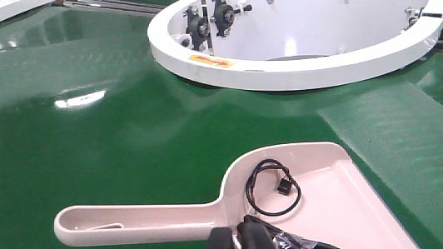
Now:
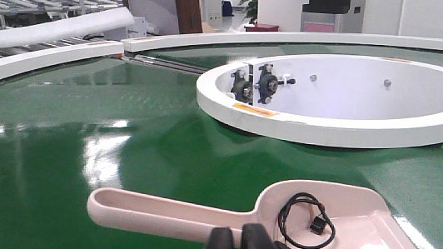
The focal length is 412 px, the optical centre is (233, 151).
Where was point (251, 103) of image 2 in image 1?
[210, 42]
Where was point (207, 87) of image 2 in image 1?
[160, 38]
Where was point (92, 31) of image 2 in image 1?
out of view
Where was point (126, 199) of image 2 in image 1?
[94, 213]
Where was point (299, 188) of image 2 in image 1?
[263, 156]
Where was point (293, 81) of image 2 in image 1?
[250, 7]
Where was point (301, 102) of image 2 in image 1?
[261, 29]
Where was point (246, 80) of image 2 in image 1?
[200, 16]
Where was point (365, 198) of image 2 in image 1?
[327, 151]
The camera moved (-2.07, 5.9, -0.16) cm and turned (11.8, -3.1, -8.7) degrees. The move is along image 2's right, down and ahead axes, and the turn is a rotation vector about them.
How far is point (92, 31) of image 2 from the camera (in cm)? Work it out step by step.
Match in image 1: out of view, so can't triangulate
Estimated depth ≈ 185.0 cm
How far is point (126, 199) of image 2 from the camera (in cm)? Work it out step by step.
Match in image 1: (94, 213)
Lens distortion: small
Without the rotation = (94, 213) rotated by (-11.8, 3.1, 8.7) degrees = (98, 280)
Parallax in y = 280 - 199 = 81 px
Pixels from centre = 280 - 151 = 129 px
Depth = (focal length · move down - pixels from centre · move ahead) / parallax = (412 · 5.9 - 129 · (-0.16)) / 81 = (2430.8 - (-20.64)) / 81 = 2451.44 / 81 = 30.3 cm
